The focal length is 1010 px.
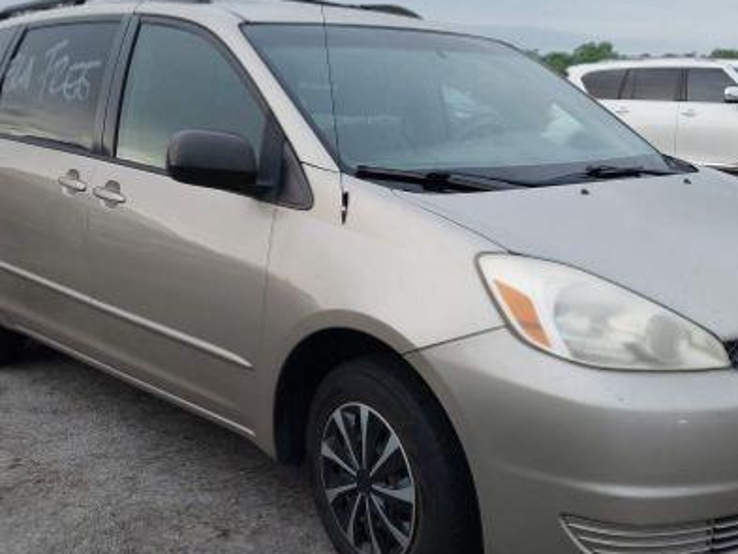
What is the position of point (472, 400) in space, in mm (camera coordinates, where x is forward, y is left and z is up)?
(2466, -253, -304)

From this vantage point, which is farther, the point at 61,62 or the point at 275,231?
the point at 61,62

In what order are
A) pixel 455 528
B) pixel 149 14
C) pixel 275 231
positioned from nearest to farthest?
pixel 455 528
pixel 275 231
pixel 149 14

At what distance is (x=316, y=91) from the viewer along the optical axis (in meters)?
3.32

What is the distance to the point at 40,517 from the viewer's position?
3469 mm

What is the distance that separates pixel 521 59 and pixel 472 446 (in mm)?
2275

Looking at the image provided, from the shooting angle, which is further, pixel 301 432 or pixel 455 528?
pixel 301 432

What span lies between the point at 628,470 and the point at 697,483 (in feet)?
0.56

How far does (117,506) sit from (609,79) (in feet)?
35.7

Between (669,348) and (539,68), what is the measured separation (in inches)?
85.8

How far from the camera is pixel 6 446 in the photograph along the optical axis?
4137 mm

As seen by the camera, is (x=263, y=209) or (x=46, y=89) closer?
(x=263, y=209)

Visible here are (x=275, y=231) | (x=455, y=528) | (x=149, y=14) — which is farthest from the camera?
(x=149, y=14)

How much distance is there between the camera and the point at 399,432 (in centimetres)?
267

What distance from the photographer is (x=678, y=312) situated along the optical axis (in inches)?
96.6

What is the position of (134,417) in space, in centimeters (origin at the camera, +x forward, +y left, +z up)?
(442, 102, -61)

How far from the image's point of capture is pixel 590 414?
7.60ft

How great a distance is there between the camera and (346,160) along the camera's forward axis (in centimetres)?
307

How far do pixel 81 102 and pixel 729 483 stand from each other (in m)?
2.94

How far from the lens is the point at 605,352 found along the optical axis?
240cm

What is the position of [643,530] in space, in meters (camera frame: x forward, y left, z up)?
(2.36, -0.65, -0.60)

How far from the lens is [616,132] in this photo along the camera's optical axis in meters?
3.94

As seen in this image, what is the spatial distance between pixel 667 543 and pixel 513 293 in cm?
70
